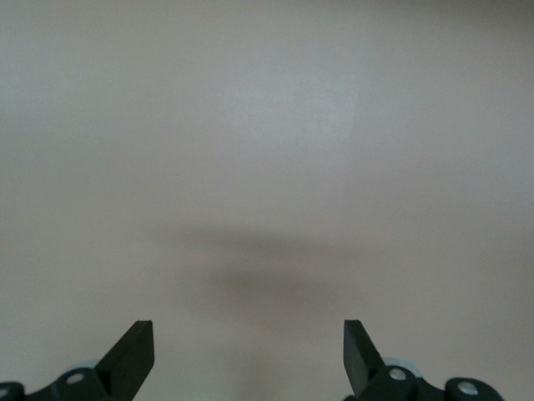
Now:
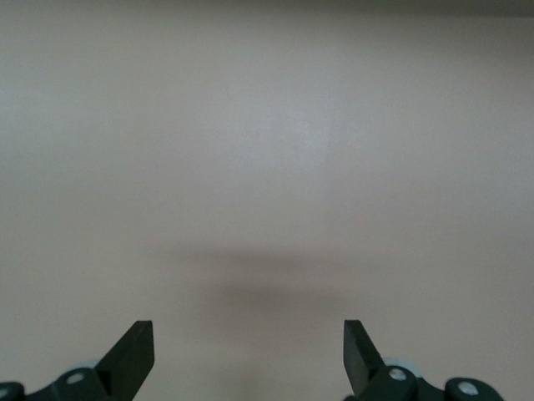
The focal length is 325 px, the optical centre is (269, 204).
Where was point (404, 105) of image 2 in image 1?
[439, 80]
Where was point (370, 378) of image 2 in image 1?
on the gripper
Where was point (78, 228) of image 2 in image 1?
[78, 199]
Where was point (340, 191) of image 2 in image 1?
[364, 171]
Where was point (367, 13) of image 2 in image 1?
out of view
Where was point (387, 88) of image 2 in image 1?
[422, 60]
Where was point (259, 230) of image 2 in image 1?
[274, 209]
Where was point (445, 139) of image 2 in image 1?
[482, 120]
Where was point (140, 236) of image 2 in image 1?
[145, 210]
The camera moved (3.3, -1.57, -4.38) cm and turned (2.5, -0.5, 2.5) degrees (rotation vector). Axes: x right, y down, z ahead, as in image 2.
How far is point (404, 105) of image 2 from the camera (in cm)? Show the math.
Same point in image 1: (439, 80)
Lens distortion: small
Corrected for the turn = (439, 80) rotated by (-2.5, 0.5, -2.5) degrees = (435, 88)
Parallax in x = 435 - 404 = 31 px
Pixels from centre = 435 - 269 = 166 px
Depth = (focal length * move right - pixels from centre * move ahead) / parallax = (325 * 3.3 - 166 * (-4.38)) / 31 = (1072.5 - (-727.08)) / 31 = 1799.58 / 31 = 58.1 cm
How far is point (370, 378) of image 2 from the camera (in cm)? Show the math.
Same point in image 1: it moves with the camera, so can't triangulate
Depth by eye ~ 11.1 cm
